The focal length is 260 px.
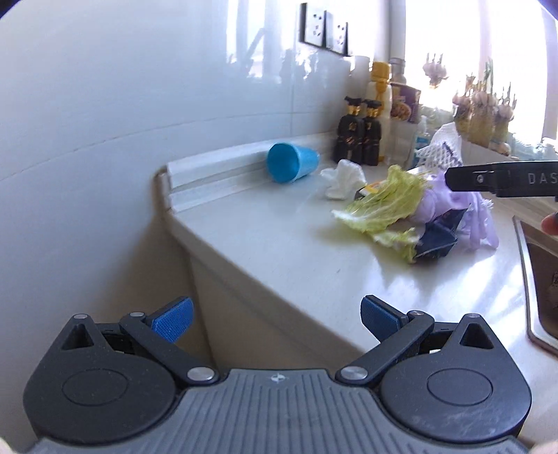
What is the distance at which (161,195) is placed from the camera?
298 millimetres

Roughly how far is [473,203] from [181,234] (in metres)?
0.35

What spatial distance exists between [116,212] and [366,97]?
1.800 feet

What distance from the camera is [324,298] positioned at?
0.19m

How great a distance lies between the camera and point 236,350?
1.226 feet

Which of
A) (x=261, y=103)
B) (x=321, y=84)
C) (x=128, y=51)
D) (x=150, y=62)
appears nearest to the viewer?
(x=128, y=51)

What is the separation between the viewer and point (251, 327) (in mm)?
292

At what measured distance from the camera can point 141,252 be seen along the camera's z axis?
30.9 centimetres

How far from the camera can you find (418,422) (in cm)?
3.7

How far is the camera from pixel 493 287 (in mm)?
189

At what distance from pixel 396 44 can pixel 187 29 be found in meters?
0.63

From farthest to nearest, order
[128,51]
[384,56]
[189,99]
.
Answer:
[384,56] → [189,99] → [128,51]

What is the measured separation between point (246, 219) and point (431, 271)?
0.683ft

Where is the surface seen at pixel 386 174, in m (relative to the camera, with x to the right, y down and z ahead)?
(0.219, -0.121, 0.473)

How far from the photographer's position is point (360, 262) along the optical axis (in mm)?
227

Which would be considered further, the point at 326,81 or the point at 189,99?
the point at 326,81

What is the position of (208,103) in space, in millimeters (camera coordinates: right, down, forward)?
(-91, -173, 296)

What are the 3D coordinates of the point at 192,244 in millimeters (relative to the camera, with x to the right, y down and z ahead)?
(-94, 10, 270)

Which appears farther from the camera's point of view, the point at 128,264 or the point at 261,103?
the point at 261,103

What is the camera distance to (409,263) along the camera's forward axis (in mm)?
226

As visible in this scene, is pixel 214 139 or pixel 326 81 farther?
pixel 326 81

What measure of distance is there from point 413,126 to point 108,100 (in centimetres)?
59.0

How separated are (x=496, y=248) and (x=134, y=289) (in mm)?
512
